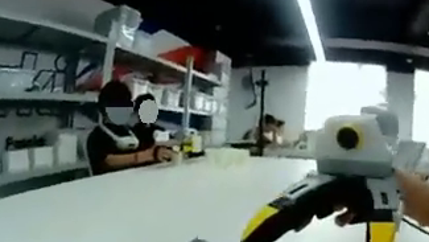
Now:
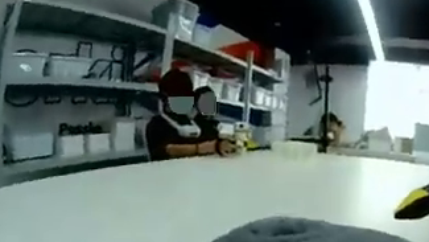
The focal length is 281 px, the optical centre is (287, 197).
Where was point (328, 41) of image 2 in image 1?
[268, 44]
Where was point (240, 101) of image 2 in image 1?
[180, 106]
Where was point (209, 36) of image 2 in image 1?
[149, 42]
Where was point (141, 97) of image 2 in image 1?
[83, 106]
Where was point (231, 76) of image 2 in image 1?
[172, 81]
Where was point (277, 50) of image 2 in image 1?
[218, 54]
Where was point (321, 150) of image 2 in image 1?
[256, 153]
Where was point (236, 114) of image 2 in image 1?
[177, 120]
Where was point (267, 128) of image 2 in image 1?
[207, 133]
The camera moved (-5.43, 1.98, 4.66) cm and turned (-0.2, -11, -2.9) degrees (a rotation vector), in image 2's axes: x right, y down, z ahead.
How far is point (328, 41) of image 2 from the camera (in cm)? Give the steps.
Same point in image 1: (268, 44)
Lens distortion: too large to triangulate
Estimated depth ≈ 482.3 cm
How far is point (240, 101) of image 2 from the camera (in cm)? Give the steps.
Same point in image 1: (180, 106)
Lens distortion: too large to triangulate
Estimated depth ≈ 357.0 cm
